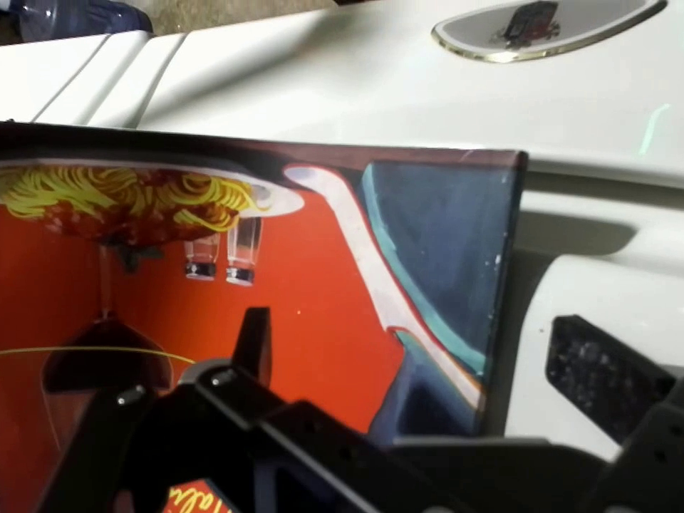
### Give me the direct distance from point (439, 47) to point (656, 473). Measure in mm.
My estimate is 221 mm.

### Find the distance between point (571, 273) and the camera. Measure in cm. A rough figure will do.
I'd say 17 cm.

